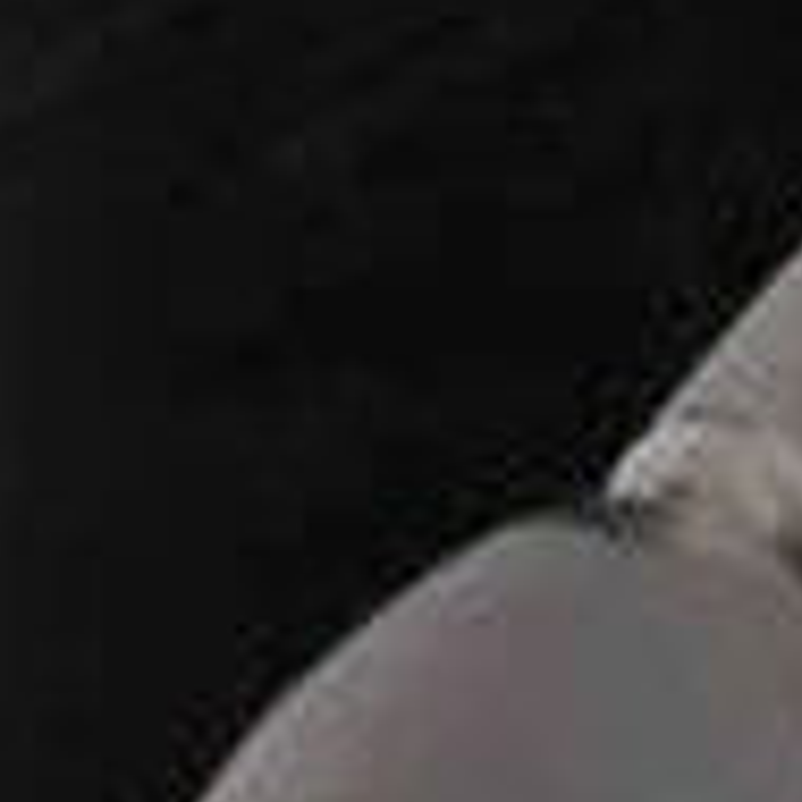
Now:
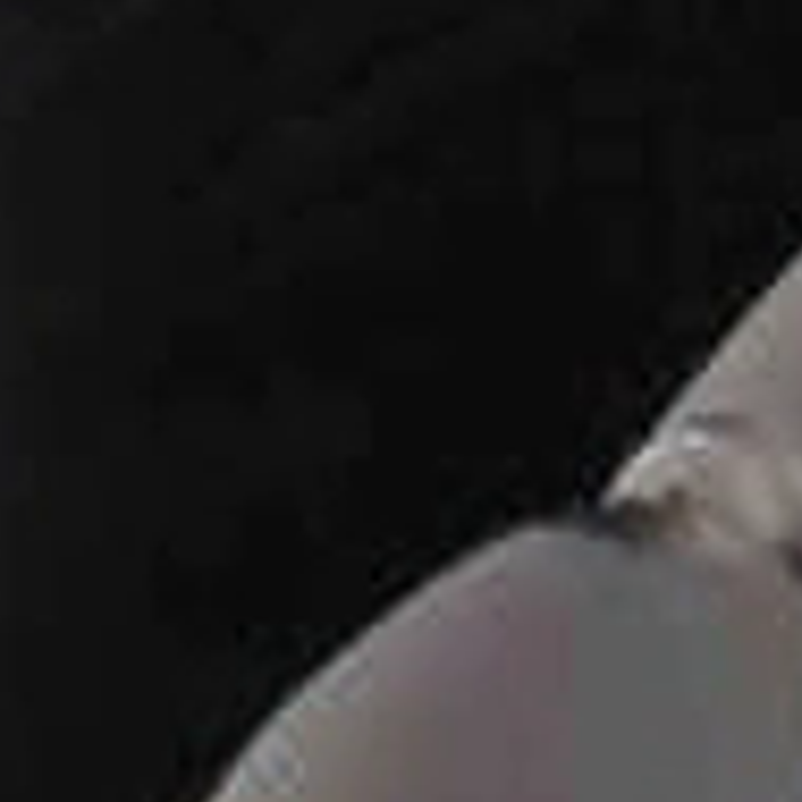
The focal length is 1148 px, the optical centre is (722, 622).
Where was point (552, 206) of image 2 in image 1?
[550, 206]
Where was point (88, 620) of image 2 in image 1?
[96, 624]
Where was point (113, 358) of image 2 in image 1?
[118, 366]
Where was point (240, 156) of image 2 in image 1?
[241, 164]
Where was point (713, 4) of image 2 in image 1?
[705, 3]
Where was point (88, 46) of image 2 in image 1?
[89, 59]
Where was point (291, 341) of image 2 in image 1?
[293, 345]
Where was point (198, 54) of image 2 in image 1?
[198, 65]
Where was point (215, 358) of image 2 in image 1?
[218, 363]
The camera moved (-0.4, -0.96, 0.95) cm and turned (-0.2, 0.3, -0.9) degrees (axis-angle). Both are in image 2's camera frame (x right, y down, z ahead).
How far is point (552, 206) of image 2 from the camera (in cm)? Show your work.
In image 1: (550, 206)
Lens distortion: too large to triangulate
Depth ≈ 87.7 cm
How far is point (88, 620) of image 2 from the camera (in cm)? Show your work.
In image 1: (96, 624)
Lens distortion: too large to triangulate
Depth ≈ 92.8 cm
